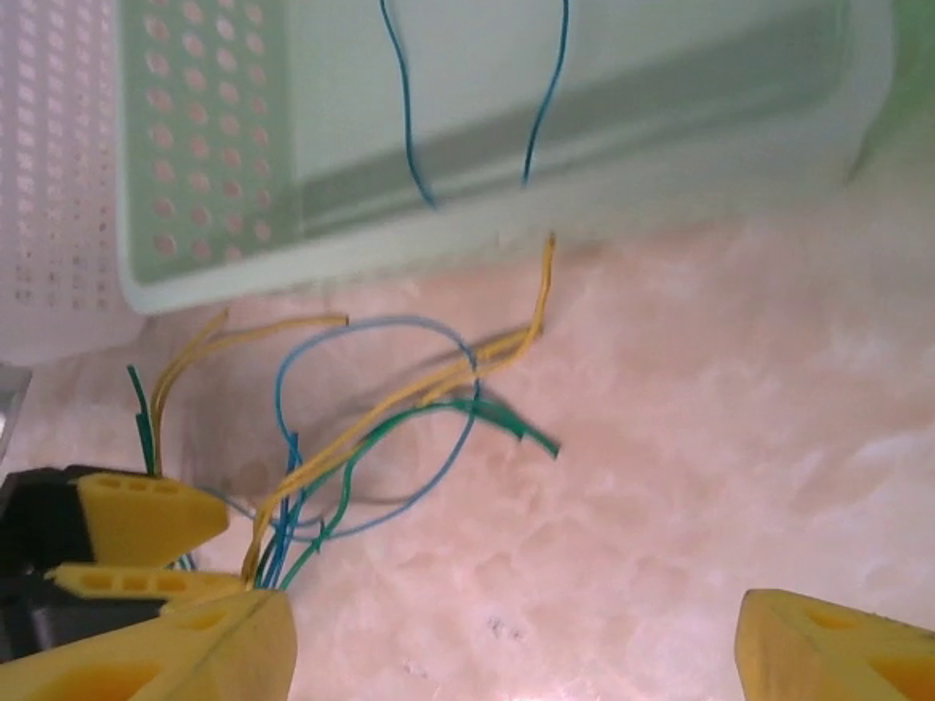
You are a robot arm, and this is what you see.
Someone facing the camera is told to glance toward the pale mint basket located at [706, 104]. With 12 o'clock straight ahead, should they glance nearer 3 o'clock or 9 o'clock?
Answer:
9 o'clock
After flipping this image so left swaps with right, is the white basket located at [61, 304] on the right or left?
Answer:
right
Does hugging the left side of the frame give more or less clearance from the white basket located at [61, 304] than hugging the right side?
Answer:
less
